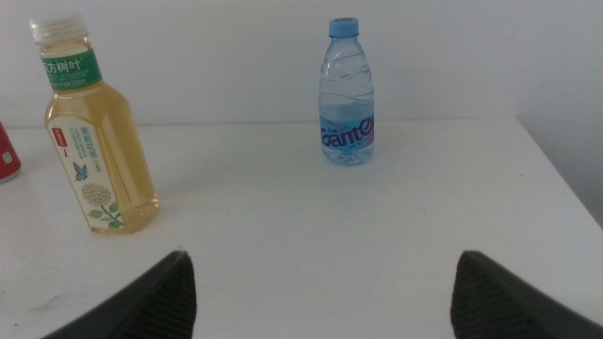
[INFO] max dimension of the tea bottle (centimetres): 20.2
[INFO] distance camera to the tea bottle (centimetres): 36.9
